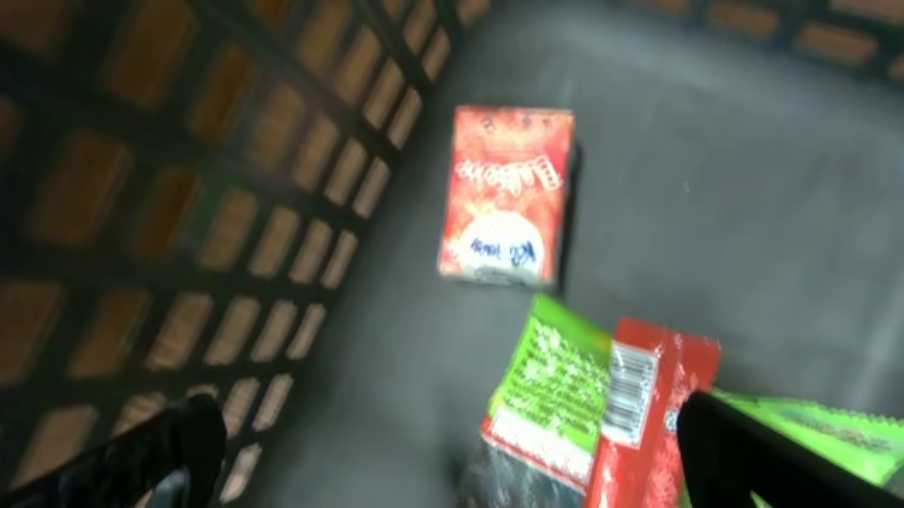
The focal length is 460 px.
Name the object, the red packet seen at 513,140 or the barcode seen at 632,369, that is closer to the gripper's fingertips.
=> The barcode.
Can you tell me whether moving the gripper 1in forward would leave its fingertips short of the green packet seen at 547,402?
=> Yes.
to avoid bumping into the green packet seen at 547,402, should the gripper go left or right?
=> Left.
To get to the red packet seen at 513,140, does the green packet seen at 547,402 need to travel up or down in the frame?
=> Up.
